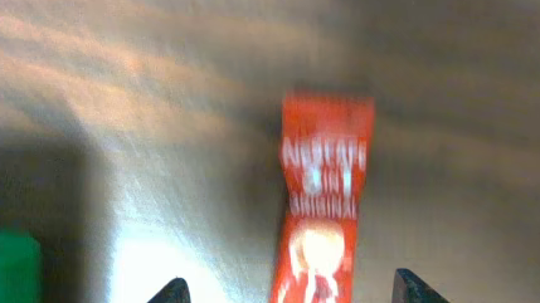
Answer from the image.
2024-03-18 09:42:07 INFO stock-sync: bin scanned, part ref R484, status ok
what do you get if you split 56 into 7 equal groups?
each group has 8 in it.
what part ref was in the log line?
R484
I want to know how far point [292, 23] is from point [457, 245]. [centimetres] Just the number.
10.6
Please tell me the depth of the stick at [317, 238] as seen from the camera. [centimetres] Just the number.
13.9
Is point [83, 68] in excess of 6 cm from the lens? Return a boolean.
True
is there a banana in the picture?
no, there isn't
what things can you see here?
a narrow red item with pale markings, a bit of something green, dark gripper tips, a brownish surface
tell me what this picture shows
a blurry close-up of a long red item with whitish markings lying on a brown, wood-like surface, with a bit of something green at the left and dark gripper tips at the bottom.
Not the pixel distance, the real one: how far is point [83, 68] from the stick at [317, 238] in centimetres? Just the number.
10.1
